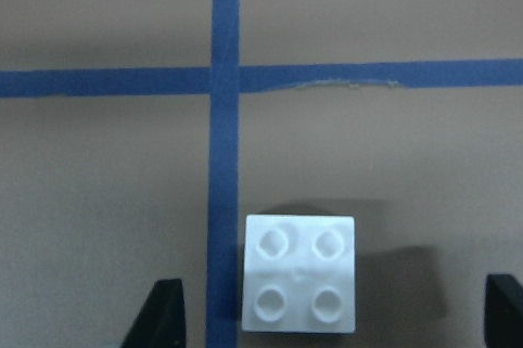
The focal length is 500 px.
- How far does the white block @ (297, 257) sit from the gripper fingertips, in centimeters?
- 2.6 centimeters
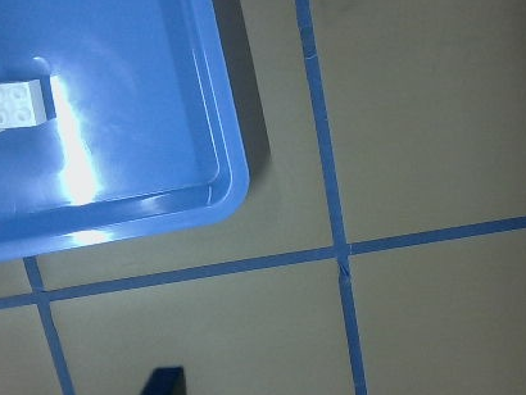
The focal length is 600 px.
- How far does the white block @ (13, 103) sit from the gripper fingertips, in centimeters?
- 36.2 centimeters
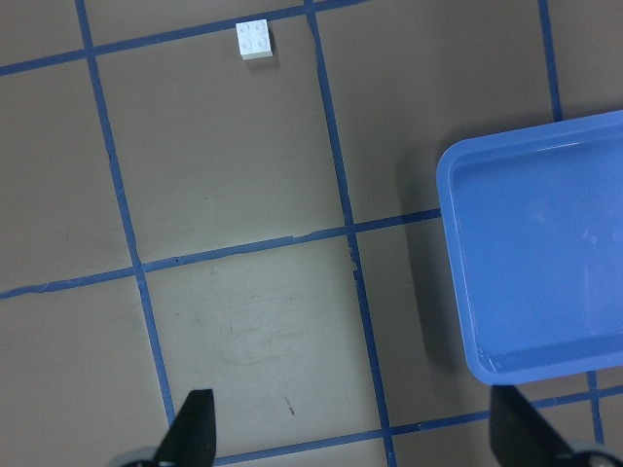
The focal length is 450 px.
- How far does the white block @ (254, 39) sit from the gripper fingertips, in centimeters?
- 39.6 centimeters
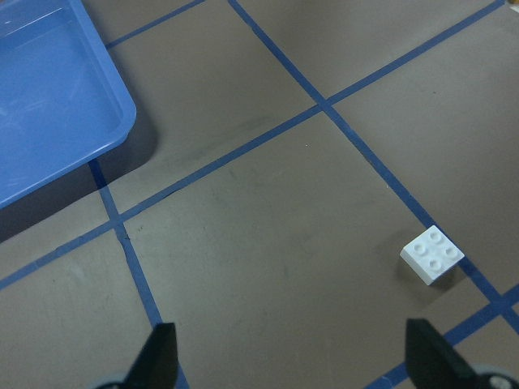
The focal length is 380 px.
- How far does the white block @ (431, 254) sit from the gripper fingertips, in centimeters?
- 17.2 centimeters
